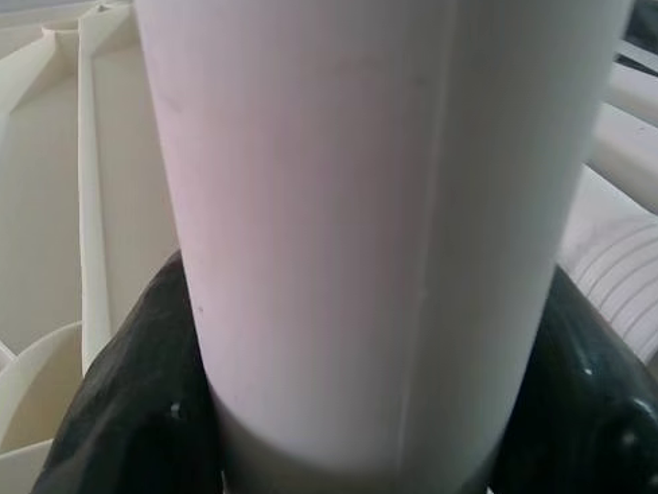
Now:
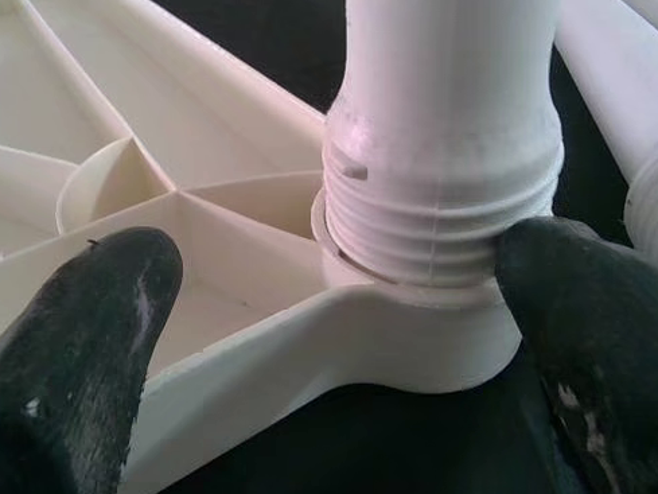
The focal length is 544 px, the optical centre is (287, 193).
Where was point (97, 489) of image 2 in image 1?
on the gripper
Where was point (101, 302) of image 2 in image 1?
on the gripper
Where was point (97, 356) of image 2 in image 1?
on the gripper
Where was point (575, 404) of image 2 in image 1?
on the gripper
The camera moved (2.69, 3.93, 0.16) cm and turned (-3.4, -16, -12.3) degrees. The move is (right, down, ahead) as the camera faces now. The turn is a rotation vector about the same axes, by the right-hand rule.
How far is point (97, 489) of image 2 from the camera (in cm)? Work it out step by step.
Same point in image 1: it moves with the camera, so can't triangulate
Estimated depth ≈ 6.3 cm
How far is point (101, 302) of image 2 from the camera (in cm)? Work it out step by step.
Same point in image 1: it moves with the camera, so can't triangulate
Estimated depth ≈ 7.0 cm
